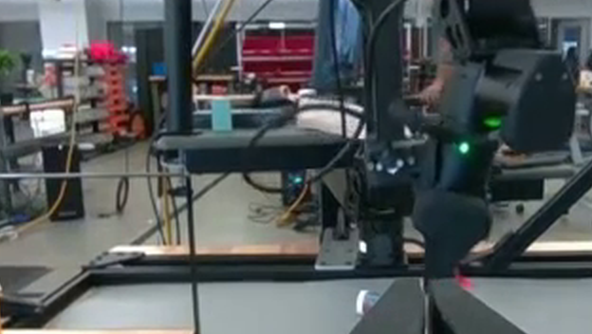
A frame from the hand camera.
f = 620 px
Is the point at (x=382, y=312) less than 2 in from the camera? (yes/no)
No
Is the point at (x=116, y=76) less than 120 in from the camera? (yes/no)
No
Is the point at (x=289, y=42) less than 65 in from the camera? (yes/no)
No
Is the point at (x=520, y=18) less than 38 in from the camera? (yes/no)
Yes
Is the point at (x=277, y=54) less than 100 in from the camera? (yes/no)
No
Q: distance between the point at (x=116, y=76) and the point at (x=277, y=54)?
1.188 m
